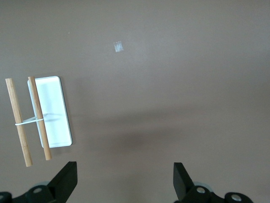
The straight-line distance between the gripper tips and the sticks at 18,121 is 15.4 inches.
